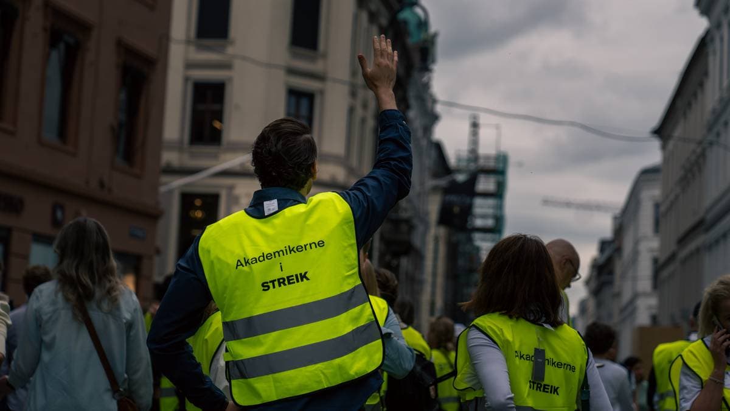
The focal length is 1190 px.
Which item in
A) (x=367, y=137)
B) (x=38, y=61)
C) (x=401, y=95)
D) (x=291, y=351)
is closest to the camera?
(x=291, y=351)

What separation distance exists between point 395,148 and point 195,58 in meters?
34.8

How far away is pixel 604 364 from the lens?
354 inches

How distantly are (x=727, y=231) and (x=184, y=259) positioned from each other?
141 ft

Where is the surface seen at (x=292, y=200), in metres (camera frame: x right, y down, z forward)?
(-0.24, -0.02, 3.95)

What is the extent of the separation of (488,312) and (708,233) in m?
47.8

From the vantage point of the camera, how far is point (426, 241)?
7838 cm

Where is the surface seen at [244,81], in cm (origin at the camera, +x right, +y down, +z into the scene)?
(-379, -391, 3750)

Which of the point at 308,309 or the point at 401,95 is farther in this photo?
the point at 401,95

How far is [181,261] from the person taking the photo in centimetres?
384

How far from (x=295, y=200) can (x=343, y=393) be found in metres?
0.66

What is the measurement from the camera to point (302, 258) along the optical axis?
12.5 ft

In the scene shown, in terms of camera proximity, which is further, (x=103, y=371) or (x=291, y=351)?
(x=103, y=371)

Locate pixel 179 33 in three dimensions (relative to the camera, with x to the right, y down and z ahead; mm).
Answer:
(-5999, -5575, 38500)

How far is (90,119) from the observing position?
22.7m

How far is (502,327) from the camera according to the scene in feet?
15.3

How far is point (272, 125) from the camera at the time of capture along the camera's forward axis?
393 cm

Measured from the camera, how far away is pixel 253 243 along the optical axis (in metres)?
3.84

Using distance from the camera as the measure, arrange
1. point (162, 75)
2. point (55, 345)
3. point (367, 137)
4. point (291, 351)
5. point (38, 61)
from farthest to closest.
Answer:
point (367, 137) > point (162, 75) > point (38, 61) > point (55, 345) > point (291, 351)

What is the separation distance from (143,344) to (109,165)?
17.7 meters

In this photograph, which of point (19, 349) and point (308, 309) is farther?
point (19, 349)

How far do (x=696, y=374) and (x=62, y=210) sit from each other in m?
17.3

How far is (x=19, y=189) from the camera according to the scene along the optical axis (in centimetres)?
1970
